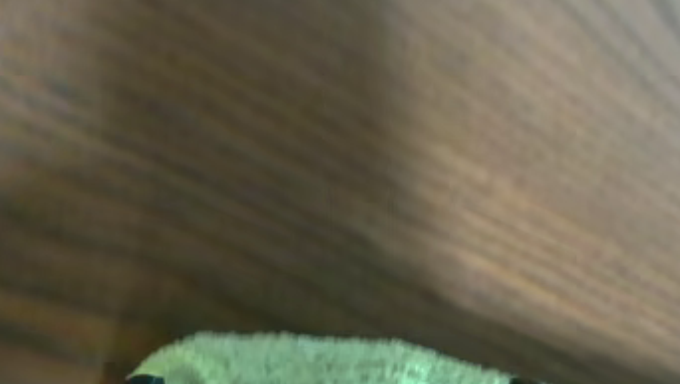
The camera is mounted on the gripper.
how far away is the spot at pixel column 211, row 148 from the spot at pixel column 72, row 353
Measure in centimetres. roughly 5.1 cm
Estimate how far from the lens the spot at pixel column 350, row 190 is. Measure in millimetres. roughly 162 mm
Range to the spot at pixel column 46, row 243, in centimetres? roughly 12.4 cm
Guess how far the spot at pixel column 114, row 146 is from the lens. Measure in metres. roughly 0.131 m
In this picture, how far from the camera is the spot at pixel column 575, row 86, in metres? roughly 0.210 m
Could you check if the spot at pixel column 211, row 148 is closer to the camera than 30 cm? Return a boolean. true
